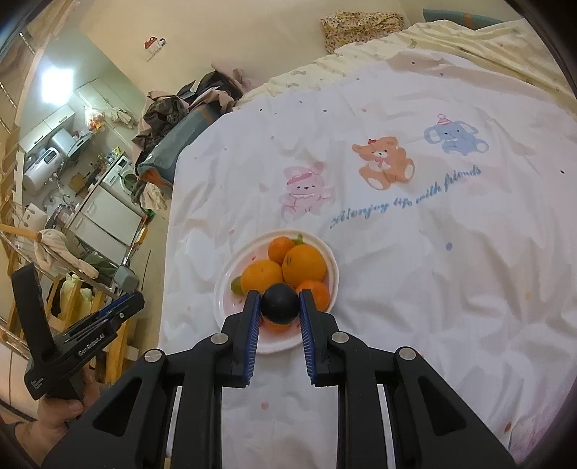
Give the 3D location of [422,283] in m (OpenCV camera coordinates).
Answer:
(0.166, 0.051, 0.218)

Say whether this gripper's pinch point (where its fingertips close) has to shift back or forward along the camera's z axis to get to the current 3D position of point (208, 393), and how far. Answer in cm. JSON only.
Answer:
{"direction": "back", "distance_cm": 8.1}

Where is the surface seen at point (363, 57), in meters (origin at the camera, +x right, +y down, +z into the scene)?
(0.360, -0.786, 0.661)

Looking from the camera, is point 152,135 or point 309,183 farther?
point 152,135

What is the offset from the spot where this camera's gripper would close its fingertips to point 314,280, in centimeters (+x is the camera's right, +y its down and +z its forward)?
(4.3, 1.6, 15.2)

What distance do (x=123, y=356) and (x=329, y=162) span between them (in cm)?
158.4

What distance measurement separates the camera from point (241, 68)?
3.743 ft

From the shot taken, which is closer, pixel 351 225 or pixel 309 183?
pixel 351 225

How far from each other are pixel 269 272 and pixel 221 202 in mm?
280

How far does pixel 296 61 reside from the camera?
1.153m

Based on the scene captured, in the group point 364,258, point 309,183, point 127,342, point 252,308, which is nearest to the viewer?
point 252,308

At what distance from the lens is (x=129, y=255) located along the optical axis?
6.855 feet

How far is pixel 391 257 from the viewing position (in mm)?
255

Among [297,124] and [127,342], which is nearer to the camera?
[297,124]

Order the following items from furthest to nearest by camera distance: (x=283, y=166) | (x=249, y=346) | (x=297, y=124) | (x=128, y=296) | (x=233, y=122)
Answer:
(x=233, y=122)
(x=297, y=124)
(x=283, y=166)
(x=128, y=296)
(x=249, y=346)

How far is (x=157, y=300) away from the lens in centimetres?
137.5

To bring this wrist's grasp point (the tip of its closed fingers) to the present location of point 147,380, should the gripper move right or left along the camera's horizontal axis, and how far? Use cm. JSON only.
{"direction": "left", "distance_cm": 4.2}

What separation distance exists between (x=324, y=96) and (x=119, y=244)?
252.8cm

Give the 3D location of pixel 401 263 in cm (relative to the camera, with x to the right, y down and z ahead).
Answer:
(15.0, 2.9, 24.4)

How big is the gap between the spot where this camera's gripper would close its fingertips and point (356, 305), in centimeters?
15.7

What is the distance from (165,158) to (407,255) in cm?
62.8

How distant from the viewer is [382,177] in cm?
33.1

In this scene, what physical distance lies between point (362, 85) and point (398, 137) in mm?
332

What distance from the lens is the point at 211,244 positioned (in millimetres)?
453

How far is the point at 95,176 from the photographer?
2.058 m

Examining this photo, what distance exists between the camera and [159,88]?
3.912 feet

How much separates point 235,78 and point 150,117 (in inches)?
25.99
